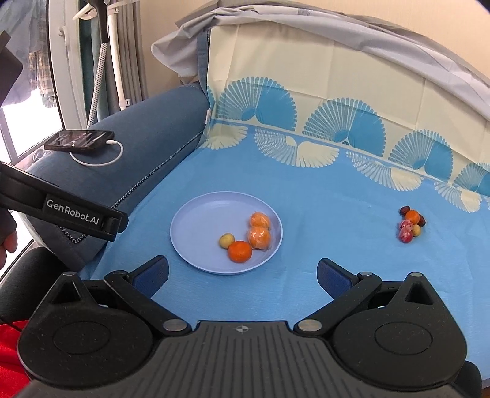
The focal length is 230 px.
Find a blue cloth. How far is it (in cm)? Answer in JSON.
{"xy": [334, 213], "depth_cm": 47.1}
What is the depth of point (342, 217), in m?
0.462
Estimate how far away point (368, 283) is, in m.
0.079
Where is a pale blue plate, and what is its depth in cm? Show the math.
Position in the image: (208, 216)
Endpoints: (170, 230), (282, 235)
Span in the image = √((282 − 170)² + (235 − 230)²) = 112 px
Actual span ≈ 19.7 cm
Depth = focal length × actual span / span in the image = 230 × 19.7 / 112 = 40.5 cm
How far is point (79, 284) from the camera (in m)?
0.070
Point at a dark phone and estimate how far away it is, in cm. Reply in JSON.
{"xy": [77, 141], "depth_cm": 34.8}
